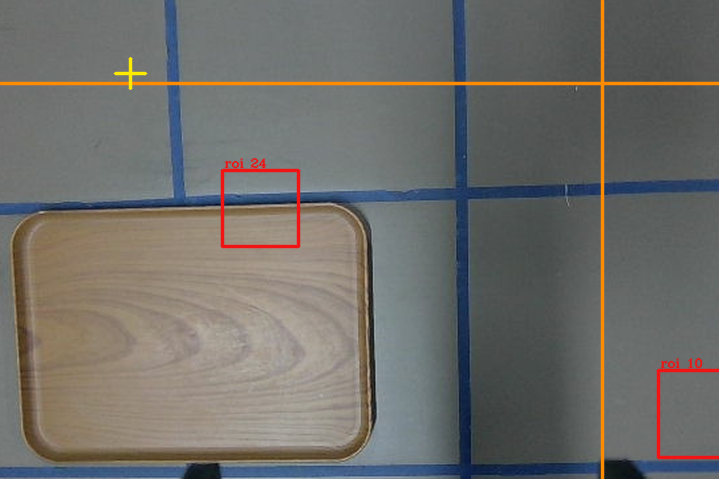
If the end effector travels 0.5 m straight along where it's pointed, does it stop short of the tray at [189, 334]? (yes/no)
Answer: no
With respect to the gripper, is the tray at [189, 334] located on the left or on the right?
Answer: left
